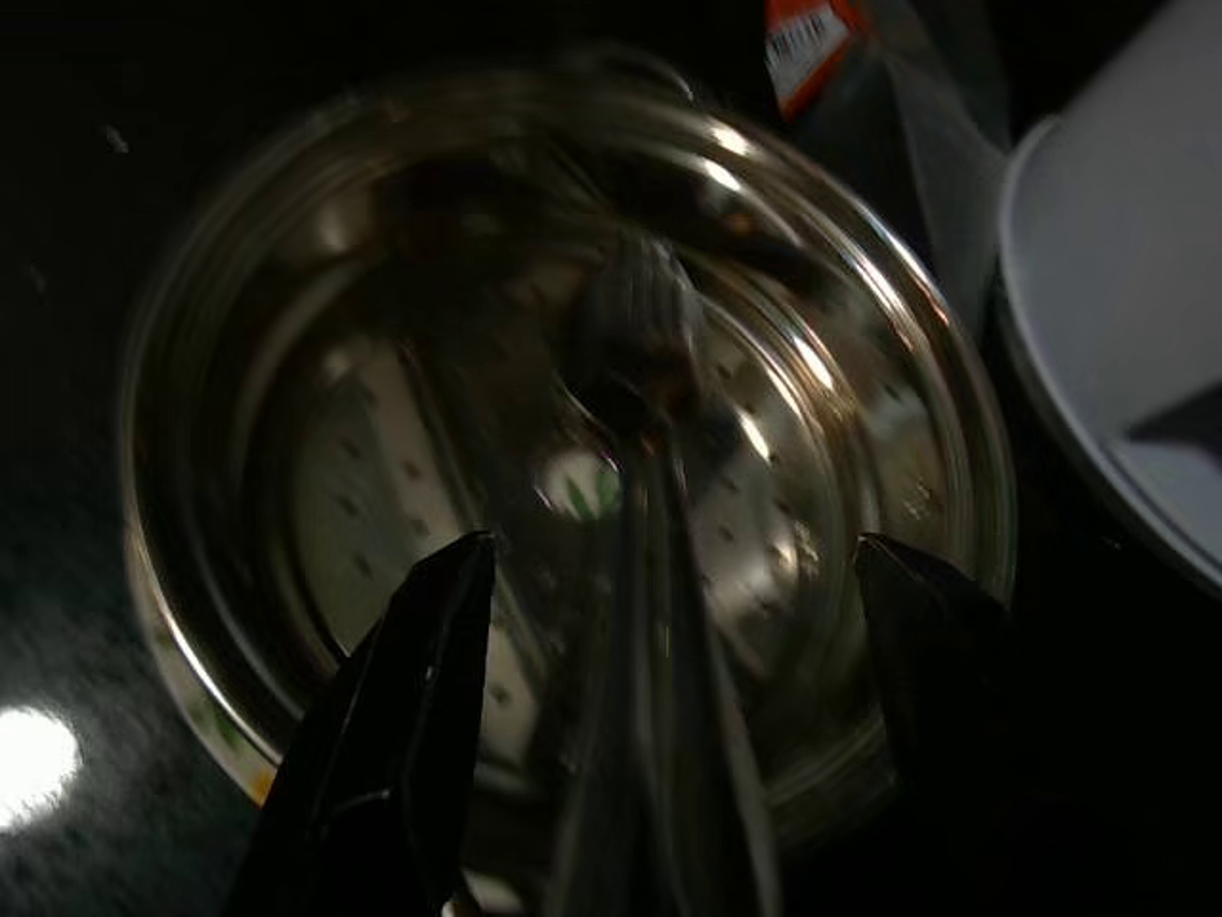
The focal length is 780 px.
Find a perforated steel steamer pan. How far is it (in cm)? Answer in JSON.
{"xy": [346, 400], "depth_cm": 19.4}
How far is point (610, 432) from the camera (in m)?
0.196
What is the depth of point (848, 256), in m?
0.205
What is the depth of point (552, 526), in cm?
18.8
